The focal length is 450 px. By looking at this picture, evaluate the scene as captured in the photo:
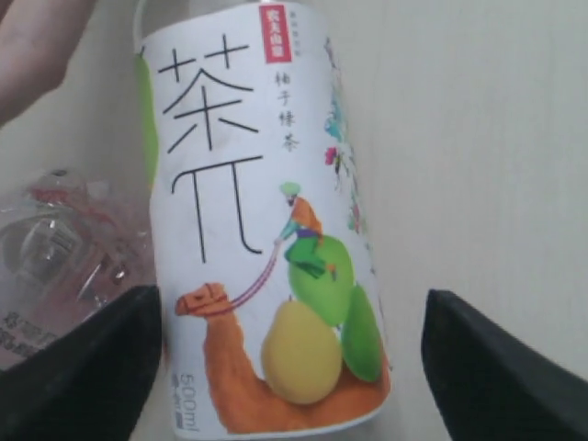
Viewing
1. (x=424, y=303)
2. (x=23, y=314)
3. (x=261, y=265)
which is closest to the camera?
(x=261, y=265)

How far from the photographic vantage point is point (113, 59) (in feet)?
0.681

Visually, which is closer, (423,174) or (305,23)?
(305,23)

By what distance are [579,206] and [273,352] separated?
11.4 cm

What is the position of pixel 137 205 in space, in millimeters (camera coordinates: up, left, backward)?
(-2, 66, -192)

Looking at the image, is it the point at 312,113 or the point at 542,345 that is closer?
the point at 312,113

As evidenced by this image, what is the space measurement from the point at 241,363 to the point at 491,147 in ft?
0.370

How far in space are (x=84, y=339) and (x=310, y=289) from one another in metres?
0.047

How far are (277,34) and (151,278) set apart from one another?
98 millimetres

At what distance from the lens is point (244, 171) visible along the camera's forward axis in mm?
108

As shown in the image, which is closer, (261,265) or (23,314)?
(261,265)

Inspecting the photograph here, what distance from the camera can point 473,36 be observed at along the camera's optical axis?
16.4cm

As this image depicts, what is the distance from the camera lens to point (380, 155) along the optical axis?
0.554 ft

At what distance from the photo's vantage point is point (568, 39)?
0.155m

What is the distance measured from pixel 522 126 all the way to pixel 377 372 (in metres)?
0.101

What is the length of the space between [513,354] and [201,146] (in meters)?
0.081

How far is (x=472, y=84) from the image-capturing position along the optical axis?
6.38 inches

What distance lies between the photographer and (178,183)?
0.372ft

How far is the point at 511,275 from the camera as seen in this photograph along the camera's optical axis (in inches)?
6.02

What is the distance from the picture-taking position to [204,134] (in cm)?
11.2

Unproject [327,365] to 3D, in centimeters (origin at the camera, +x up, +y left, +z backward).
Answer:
(-3.7, -0.8, -10.1)

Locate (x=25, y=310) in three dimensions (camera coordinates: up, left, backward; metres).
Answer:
(-0.033, 0.080, -0.137)

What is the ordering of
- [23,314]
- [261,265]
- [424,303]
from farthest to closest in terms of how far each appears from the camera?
1. [424,303]
2. [23,314]
3. [261,265]
